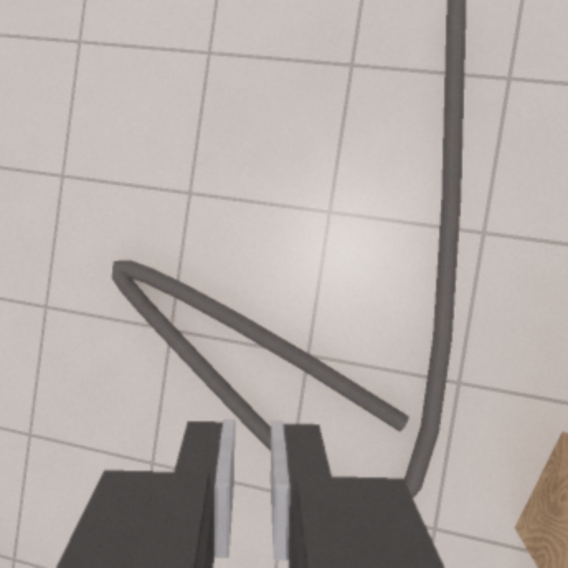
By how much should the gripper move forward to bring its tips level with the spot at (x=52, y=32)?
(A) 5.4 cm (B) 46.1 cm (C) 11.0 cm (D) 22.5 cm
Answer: C
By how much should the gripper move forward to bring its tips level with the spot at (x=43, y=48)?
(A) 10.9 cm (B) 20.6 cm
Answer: A
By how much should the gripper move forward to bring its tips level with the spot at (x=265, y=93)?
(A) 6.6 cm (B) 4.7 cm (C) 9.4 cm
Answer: C
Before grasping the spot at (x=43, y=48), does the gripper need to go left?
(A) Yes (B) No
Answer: A
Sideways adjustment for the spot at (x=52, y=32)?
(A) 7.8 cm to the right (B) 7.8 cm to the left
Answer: B
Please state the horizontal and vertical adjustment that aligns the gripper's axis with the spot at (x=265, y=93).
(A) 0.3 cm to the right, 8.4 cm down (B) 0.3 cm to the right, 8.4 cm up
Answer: B
